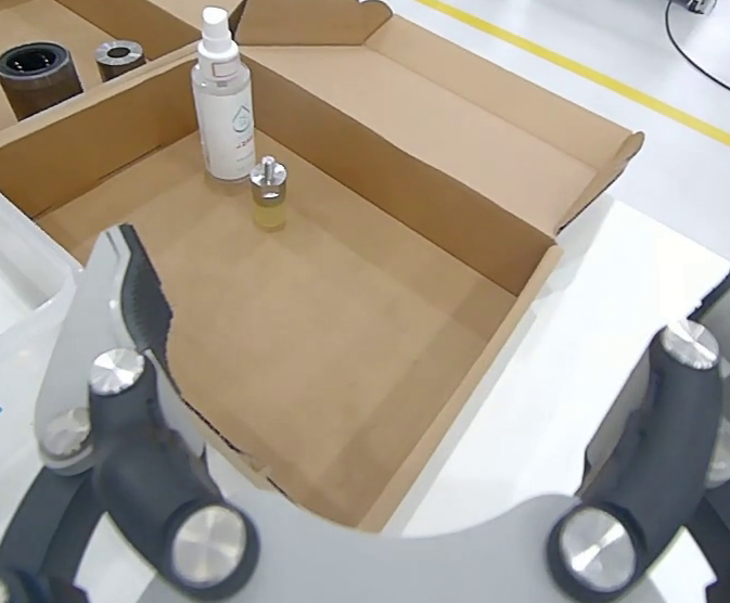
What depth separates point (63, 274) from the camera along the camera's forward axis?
0.265 meters

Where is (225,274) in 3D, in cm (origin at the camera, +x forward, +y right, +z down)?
(38.1, -10.0, -2.0)

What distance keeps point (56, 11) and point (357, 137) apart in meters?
0.396

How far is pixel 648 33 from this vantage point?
6.611 ft

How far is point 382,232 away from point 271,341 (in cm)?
12.1

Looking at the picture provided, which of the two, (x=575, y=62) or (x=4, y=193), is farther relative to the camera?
(x=575, y=62)

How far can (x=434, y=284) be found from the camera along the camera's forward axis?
0.390 meters

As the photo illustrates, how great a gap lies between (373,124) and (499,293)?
162 mm

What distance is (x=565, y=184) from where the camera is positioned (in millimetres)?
423

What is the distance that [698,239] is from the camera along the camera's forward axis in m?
1.283

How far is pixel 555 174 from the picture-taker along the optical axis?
0.433m

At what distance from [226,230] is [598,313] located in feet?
0.963

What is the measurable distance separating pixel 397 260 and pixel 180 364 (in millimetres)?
161

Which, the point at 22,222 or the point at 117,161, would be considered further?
the point at 117,161

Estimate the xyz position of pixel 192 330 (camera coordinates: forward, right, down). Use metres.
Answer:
(0.355, -0.111, 0.017)

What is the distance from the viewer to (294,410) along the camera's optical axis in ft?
1.086

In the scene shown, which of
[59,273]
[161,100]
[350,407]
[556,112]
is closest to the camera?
[59,273]

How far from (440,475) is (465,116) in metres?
0.320

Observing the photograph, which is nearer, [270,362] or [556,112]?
[270,362]

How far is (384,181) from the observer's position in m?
0.405

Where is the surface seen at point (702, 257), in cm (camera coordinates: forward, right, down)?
(43.8, 30.4, -3.4)

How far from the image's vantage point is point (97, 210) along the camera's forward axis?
0.402 meters

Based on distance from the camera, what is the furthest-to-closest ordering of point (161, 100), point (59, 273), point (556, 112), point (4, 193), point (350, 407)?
point (556, 112)
point (161, 100)
point (4, 193)
point (350, 407)
point (59, 273)
